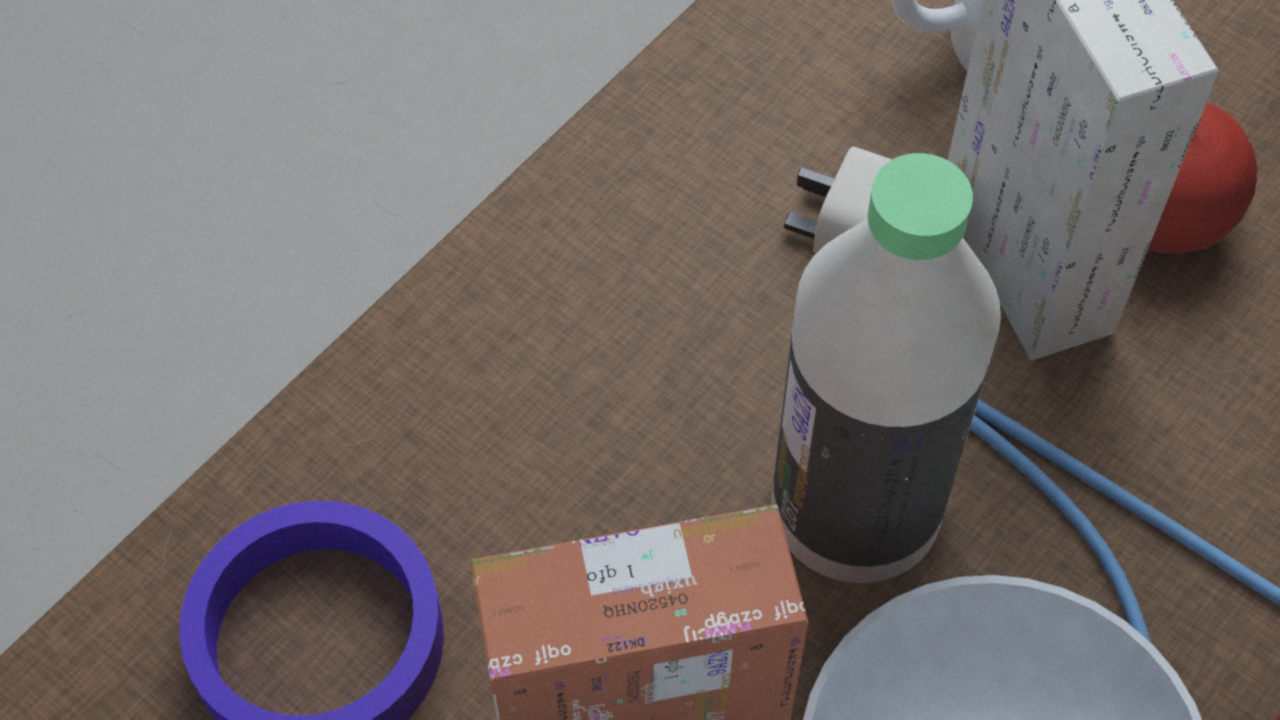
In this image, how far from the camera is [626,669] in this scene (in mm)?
558

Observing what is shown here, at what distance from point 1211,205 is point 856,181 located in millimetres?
141

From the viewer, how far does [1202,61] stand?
65.0 centimetres

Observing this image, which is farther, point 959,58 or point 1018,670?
point 959,58

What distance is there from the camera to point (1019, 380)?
2.571ft

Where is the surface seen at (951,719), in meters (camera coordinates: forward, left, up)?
(0.706, -0.113, -0.131)

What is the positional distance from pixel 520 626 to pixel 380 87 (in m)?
1.560

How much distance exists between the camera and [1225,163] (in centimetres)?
77.0

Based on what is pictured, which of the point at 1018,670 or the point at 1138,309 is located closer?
the point at 1018,670

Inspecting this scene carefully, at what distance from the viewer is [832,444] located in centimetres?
65.5

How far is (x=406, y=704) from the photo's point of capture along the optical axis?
0.700 m

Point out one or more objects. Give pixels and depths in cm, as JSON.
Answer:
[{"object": "box", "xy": [1074, 153], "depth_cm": 68.7}]

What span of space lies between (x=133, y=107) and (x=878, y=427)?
155.9 cm

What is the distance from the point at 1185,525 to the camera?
750 mm

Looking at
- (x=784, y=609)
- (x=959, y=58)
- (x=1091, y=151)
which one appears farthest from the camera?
(x=959, y=58)

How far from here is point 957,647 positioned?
70.7cm

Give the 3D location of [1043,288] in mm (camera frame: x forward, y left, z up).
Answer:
(752, -156, 28)

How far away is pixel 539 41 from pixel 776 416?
53.83 inches
